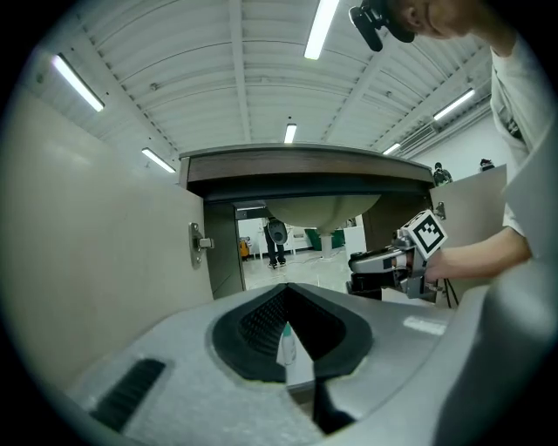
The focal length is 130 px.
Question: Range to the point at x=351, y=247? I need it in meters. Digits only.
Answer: 1.755

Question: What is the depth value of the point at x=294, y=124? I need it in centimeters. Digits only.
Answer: 221.3

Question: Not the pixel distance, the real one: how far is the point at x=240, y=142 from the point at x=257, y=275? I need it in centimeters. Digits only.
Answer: 305.2

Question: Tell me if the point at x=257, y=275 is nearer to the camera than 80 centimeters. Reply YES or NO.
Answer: NO

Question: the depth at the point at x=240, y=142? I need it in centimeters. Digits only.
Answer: 292.3

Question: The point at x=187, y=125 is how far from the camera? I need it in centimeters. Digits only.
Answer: 198.7

